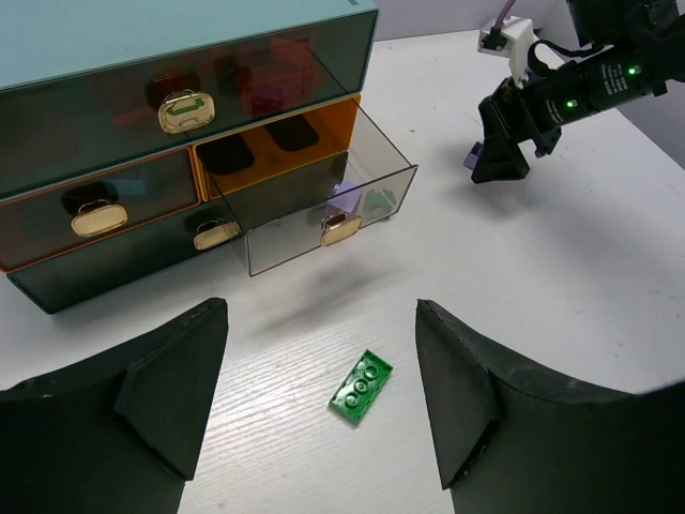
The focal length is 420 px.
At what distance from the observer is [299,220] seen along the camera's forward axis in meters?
0.322

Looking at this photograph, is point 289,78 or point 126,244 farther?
point 126,244

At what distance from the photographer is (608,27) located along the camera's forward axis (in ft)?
1.255

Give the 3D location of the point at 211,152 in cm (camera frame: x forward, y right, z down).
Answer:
(41.4, -12.2, -10.7)

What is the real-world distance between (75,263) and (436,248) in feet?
1.224

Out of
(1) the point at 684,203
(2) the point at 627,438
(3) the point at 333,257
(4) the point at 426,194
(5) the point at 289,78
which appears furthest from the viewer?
(1) the point at 684,203

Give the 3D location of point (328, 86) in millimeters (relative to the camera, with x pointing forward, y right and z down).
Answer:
(360, -6, -150)

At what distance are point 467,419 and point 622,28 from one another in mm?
443

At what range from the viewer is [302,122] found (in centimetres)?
45.5

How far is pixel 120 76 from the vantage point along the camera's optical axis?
0.255 meters

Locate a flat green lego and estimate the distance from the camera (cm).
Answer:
(362, 387), 39.5 cm

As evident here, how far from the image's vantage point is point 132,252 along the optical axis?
38.9 cm

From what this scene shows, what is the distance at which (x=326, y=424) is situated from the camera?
38.0 centimetres

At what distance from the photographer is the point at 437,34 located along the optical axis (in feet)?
2.495

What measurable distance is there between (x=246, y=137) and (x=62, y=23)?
189mm

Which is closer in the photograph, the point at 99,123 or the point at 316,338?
the point at 99,123

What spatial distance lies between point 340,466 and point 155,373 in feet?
1.030

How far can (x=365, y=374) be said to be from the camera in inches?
15.62
